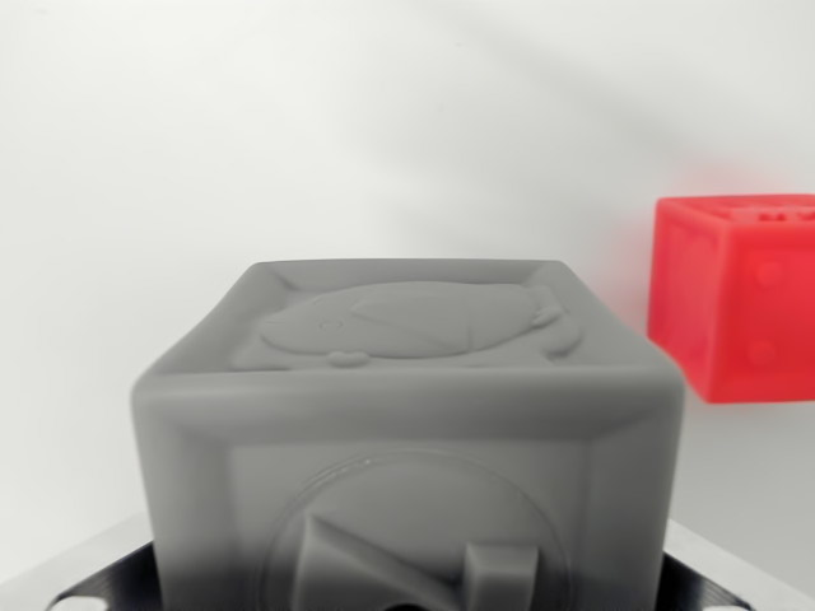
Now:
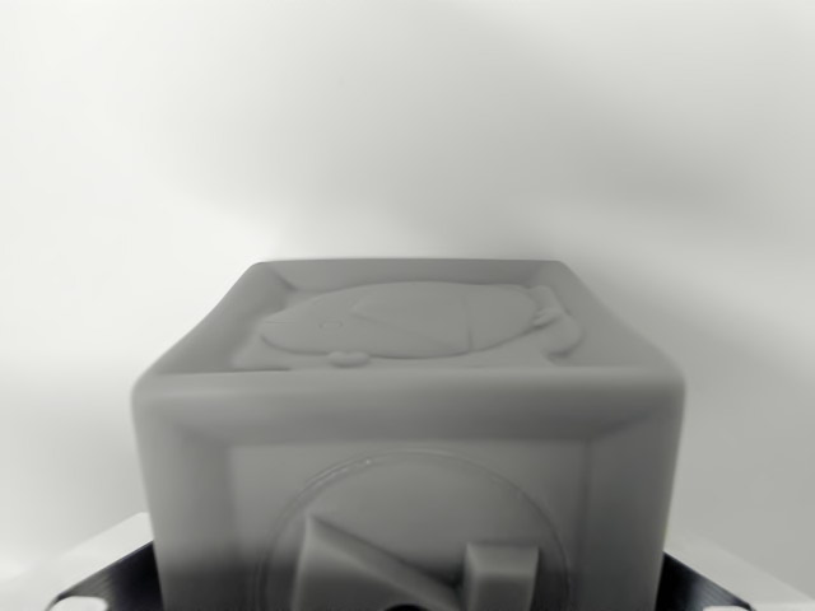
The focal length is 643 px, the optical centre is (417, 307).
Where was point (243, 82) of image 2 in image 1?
[23, 109]
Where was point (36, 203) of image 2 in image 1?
out of view
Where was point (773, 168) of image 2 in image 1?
[285, 159]
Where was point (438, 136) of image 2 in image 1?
[119, 138]
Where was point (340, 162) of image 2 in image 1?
[72, 149]
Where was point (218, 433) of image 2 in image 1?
moved
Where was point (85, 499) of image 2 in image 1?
out of view
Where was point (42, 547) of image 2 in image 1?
out of view
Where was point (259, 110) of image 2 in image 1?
[31, 123]
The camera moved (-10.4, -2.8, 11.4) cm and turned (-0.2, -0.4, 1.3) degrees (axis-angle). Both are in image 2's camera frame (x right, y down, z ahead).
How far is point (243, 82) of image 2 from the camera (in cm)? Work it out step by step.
In image 1: (23, 109)
Lens distortion: small
Without the rotation = (23, 109) rotated by (0.2, 0.4, -1.3) degrees = (24, 116)
Parallax in x = 24 - 243 = -219 px
Pixels from centre = 24 - 417 = -393 px
Depth = (focal length * move right - pixels from centre * move ahead) / parallax = (643 * (-10.4) - (-393) * 11.4) / (-219) = (-6687.2 - (-4480.2)) / (-219) = -2207 / (-219) = 10.1 cm
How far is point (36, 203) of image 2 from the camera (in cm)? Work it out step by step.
In image 1: out of view, so can't triangulate
Depth by eye: about 11.0 cm
